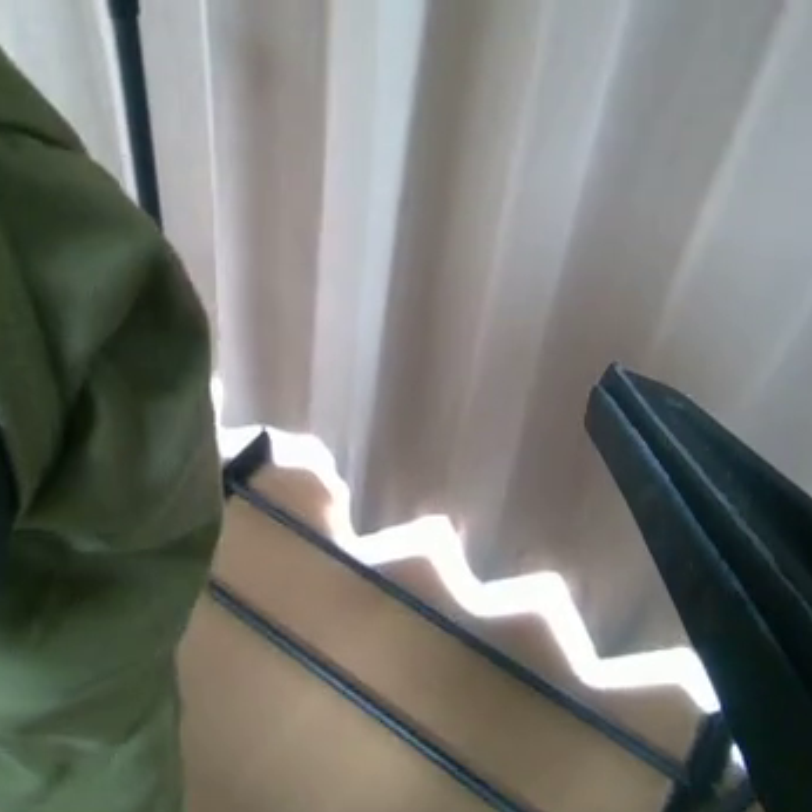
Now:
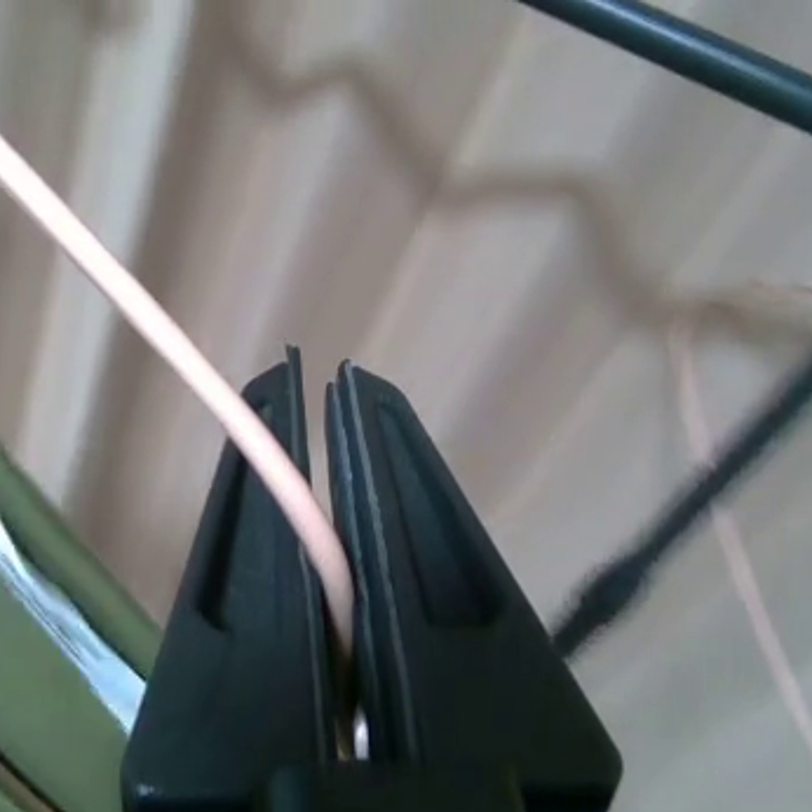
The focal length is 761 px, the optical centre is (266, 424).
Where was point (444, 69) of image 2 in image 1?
out of view
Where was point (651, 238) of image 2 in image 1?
out of view
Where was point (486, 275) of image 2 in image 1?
out of view
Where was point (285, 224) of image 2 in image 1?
out of view
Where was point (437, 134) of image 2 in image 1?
out of view
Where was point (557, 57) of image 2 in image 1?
out of view
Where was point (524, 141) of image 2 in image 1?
out of view
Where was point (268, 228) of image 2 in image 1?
out of view
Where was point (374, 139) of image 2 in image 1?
out of view
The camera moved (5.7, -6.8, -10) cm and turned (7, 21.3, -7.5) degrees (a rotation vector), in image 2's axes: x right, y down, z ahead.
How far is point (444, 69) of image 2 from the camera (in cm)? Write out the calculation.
Match in image 1: out of view, so can't triangulate
Depth ~ 56.6 cm
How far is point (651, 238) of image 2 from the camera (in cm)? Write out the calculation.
Match in image 1: out of view, so can't triangulate
Depth ~ 57.2 cm
